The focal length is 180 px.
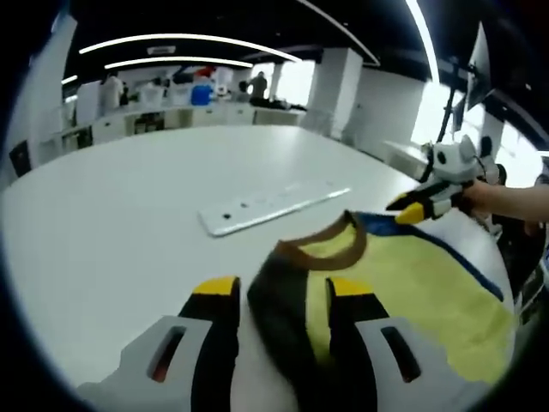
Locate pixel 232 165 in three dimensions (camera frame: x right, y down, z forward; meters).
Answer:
(-0.102, -0.075, 0.362)

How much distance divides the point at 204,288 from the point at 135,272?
10.3cm

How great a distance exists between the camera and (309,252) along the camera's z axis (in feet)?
0.621

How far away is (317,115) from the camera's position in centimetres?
231.7

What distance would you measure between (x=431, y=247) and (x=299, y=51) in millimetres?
5806

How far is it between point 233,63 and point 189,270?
23.015 ft

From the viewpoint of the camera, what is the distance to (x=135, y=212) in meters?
0.188

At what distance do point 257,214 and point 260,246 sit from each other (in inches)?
2.29

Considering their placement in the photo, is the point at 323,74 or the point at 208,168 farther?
the point at 323,74

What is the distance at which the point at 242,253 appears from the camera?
0.180 metres

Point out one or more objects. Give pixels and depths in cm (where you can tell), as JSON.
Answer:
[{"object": "long white power strip", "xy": [267, 206], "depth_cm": 26.0}, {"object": "brown collar", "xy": [322, 245], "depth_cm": 20.4}, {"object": "white table", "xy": [112, 214]}, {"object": "yellow garment", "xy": [412, 283], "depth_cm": 16.2}]

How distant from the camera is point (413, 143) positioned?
11.313 feet

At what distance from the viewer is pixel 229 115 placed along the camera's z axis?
1.877 metres

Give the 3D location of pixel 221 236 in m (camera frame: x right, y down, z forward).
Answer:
(-0.067, 0.039, 0.194)

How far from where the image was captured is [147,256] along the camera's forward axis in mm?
142

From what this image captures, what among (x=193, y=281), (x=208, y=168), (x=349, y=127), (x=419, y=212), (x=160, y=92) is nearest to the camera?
(x=193, y=281)

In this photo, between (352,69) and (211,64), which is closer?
(352,69)

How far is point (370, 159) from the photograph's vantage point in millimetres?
688
